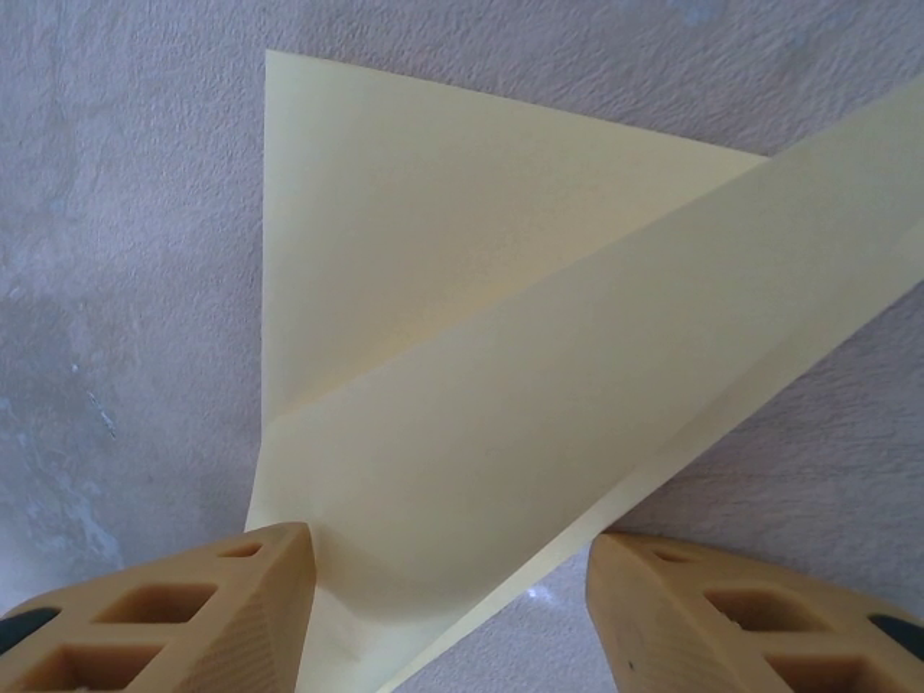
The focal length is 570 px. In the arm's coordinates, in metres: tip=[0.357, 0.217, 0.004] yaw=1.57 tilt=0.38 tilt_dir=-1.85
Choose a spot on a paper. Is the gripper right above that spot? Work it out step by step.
Paper: pixel (498, 360)
Spot straight below the gripper: (462, 548)
Error right in the image ≈ 0.006 m
Error up in the image ≈ 0.034 m
Image right, in the arm's axes = (cos(yaw), sin(yaw)) = (cos(1.57), sin(1.57)) = (0.001, 1.000)
Image up, in the arm's axes = (-sin(yaw), cos(yaw)) = (-1.000, 0.001)
Move = error right × image right + error up × image up = 0.006 × (0.001, 1.000) + 0.034 × (-1.000, 0.001) = (-0.034, 0.006) m
Target = tip + move = (0.357, 0.217) + (-0.034, 0.006) = (0.323, 0.223) m
Length of the move = √((-0.034)² + 0.006²) = 0.035 m
Lined up (within 0.02 m)? 0.035 ≥ 0.02, so no
